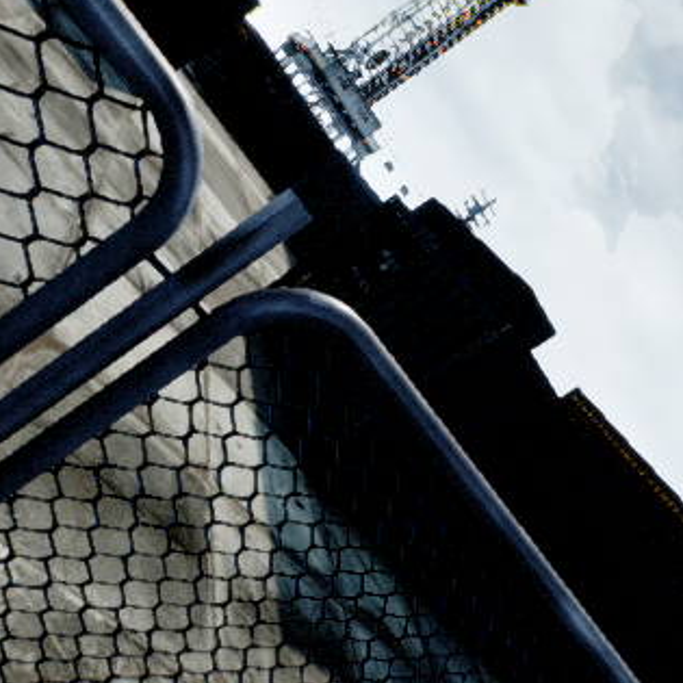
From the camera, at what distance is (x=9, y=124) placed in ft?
22.0

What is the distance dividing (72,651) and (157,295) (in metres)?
2.78

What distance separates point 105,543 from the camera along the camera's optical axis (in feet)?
13.3

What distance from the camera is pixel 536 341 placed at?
27.8 metres

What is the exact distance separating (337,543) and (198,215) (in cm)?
649

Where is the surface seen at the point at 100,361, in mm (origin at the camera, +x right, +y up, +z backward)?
(-434, -34, -1249)

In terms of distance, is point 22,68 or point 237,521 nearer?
point 237,521

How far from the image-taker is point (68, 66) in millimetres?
10195

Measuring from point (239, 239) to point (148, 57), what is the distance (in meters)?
0.32

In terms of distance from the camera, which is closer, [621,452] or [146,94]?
[146,94]

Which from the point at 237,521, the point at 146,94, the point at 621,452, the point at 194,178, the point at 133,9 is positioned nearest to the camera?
the point at 146,94

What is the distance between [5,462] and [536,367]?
24.5 ft

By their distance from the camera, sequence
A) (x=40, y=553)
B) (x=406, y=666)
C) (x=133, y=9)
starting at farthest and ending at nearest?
(x=133, y=9) → (x=406, y=666) → (x=40, y=553)

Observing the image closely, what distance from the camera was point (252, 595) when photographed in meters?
5.27

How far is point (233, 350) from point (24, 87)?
3.83 metres

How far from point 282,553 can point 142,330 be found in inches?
212

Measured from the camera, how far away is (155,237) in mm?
1175

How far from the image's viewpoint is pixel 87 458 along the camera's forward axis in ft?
14.5

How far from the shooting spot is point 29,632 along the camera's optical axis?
3160 millimetres

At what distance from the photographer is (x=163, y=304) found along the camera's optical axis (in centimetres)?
122

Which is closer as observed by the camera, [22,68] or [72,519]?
[72,519]

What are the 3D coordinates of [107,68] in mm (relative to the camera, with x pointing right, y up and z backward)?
(-4308, 5018, -12687)

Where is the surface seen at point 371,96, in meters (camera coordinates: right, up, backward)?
(2.76, 22.81, -64.31)
